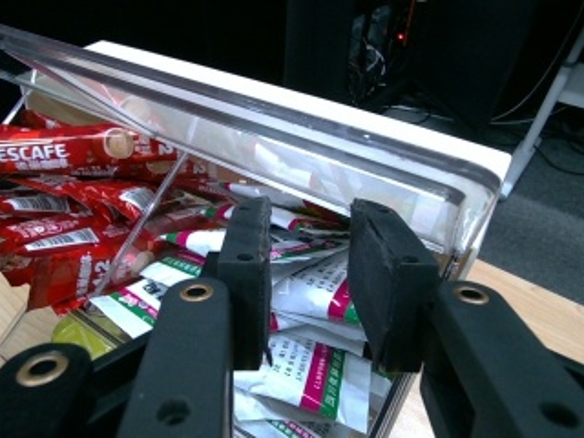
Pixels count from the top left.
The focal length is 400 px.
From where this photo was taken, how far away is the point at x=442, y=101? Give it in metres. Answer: The depth is 1.731 metres.
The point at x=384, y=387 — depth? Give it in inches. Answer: I'd say 6.8 inches.
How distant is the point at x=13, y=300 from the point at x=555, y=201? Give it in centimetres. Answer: Roughly 161.3 centimetres.
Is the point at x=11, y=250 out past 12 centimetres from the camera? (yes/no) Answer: Yes.
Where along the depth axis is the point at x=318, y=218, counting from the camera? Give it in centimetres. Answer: That's 18.2 centimetres.
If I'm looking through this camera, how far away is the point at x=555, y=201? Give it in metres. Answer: That's 1.436 metres.
